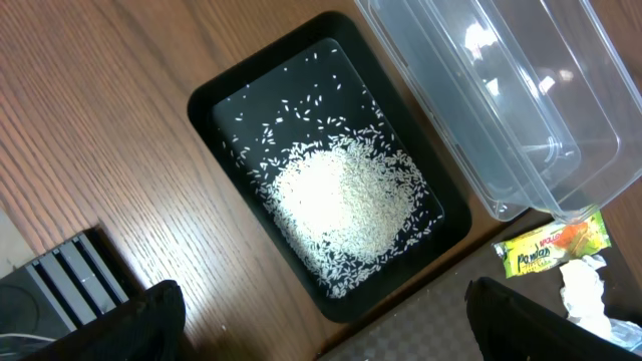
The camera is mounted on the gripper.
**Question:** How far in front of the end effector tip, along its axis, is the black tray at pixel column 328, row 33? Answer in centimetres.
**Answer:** Approx. 31.4 cm.

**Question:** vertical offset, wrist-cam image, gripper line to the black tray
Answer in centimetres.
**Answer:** 6.1 cm up.

